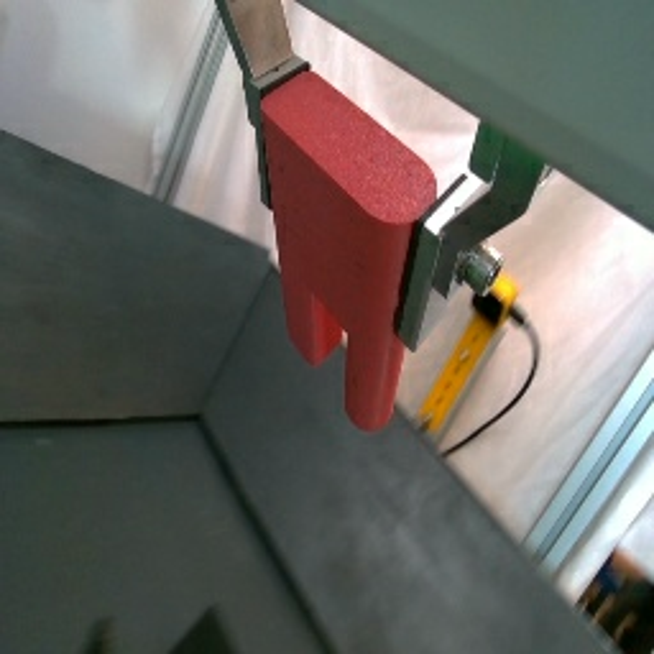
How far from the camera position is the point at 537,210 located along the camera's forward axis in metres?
0.54

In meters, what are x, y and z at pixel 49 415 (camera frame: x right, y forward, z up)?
(-0.262, 0.385, -0.062)

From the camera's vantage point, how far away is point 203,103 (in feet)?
3.06

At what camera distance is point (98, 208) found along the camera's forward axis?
0.44 m

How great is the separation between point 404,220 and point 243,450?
1.415ft

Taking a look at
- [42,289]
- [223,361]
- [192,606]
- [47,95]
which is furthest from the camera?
[47,95]

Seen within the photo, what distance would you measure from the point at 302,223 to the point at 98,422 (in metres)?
0.39

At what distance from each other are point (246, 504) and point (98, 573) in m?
0.17

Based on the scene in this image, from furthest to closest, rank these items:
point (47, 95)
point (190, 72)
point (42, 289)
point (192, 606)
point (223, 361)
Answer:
1. point (190, 72)
2. point (47, 95)
3. point (223, 361)
4. point (42, 289)
5. point (192, 606)

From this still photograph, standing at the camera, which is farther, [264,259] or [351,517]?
[264,259]

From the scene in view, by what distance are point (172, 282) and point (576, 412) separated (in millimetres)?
519

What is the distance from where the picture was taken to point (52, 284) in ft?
1.29

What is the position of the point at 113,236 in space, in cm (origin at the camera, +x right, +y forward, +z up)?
(-23.2, 44.9, 7.9)

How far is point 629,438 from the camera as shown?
1.402 feet

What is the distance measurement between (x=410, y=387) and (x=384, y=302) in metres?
0.49

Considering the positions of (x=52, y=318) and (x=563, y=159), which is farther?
(x=52, y=318)

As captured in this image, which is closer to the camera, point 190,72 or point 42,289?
point 42,289

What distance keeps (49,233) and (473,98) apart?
44.1 cm

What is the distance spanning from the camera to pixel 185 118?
36.66 inches

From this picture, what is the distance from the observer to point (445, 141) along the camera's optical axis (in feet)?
2.08

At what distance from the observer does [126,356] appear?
1.480 feet

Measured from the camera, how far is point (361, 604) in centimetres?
40.5

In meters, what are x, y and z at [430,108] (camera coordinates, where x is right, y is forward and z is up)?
(0.182, 0.650, 0.271)
